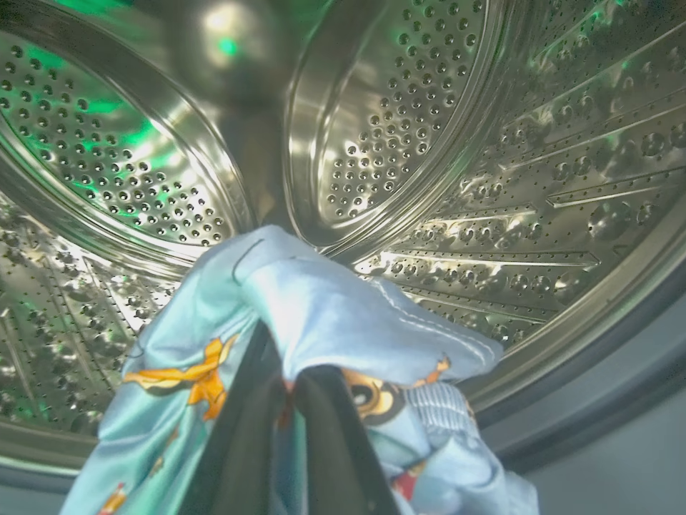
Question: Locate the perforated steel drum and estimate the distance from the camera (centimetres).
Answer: (485, 179), 34.7 cm

